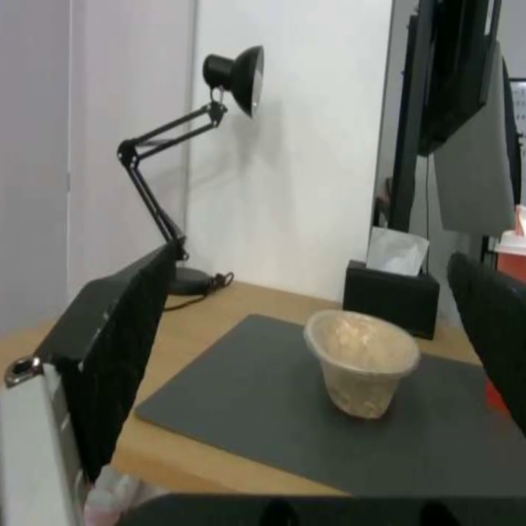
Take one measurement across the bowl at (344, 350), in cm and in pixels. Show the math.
Physical size ≈ 13.9 cm
Endpoints: (306, 324), (397, 387)
Size in pixels = sqrt((397 - 306)^2 + (387 - 324)^2) = 111 px
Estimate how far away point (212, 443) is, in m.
0.383
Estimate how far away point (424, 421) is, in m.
0.458
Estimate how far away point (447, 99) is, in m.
0.894
